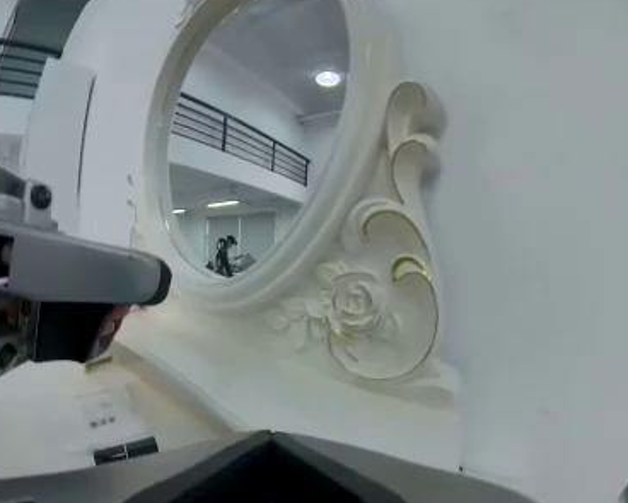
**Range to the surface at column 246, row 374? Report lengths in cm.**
29.2 cm

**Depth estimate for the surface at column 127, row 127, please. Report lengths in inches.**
26.6 in

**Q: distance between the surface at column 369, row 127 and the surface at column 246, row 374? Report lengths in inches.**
12.4 in

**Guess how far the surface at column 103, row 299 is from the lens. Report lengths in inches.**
3.5 in

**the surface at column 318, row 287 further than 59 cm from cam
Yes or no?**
no

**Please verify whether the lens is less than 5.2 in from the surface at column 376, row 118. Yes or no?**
no

